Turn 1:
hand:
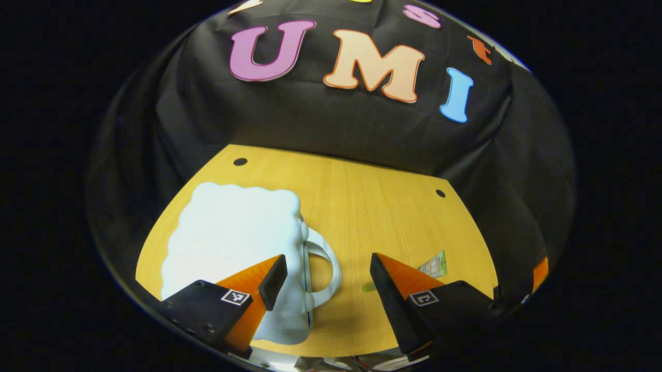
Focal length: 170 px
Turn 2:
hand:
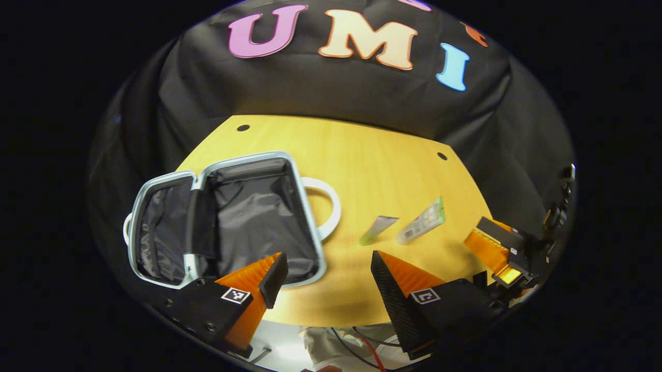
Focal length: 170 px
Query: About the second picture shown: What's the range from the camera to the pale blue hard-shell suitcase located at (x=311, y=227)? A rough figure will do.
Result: 11 inches
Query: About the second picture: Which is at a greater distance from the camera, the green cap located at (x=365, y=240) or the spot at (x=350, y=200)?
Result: The spot at (x=350, y=200)
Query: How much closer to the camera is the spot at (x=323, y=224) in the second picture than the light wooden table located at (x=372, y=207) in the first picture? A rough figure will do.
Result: 8 inches
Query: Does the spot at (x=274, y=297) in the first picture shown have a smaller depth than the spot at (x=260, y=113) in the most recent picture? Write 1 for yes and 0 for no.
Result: 1
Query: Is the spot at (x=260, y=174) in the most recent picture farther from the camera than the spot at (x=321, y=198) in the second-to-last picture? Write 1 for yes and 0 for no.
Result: 0
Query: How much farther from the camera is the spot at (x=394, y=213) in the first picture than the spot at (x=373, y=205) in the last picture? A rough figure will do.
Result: 4 inches
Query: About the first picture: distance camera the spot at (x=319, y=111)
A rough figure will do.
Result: 22 inches
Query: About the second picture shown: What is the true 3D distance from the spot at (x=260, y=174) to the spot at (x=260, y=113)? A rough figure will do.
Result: 18 inches
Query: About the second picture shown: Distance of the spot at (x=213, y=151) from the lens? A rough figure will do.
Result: 18 inches
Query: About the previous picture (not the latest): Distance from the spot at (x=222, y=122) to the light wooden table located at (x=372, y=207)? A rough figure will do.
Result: 29 inches
